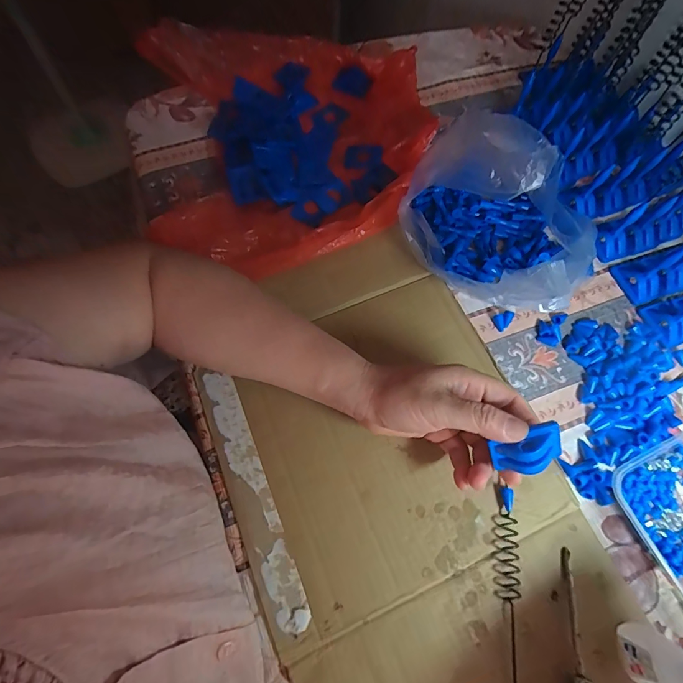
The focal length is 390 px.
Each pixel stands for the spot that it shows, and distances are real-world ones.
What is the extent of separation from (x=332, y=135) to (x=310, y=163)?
0.188 ft

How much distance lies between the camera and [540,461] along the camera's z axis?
9.77 inches

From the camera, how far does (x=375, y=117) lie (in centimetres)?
46.7

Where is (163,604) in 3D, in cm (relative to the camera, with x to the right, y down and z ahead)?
(-9.6, 14.2, 21.0)

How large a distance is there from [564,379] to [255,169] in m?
0.373

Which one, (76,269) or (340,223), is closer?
(76,269)

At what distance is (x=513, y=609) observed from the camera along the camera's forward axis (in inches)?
11.01

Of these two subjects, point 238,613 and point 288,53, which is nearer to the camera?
point 238,613

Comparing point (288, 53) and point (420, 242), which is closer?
point (420, 242)

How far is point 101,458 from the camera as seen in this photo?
0.733ft

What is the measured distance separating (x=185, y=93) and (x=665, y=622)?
732 millimetres

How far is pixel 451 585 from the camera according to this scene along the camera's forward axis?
28.5cm

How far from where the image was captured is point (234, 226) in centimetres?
37.6

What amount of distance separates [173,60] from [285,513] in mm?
549

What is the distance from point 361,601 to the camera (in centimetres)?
28.0

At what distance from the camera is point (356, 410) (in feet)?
0.918

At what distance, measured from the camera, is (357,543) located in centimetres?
29.3

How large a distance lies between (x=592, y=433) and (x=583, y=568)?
105 mm

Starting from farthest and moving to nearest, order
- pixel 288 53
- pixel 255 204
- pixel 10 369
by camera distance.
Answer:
1. pixel 288 53
2. pixel 255 204
3. pixel 10 369

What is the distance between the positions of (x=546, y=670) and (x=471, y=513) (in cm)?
10.5

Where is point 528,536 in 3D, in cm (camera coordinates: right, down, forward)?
(14.4, 15.0, 29.9)

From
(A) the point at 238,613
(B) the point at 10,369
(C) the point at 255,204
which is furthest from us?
(C) the point at 255,204

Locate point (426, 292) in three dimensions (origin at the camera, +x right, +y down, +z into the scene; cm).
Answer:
(8.3, -4.9, 38.2)
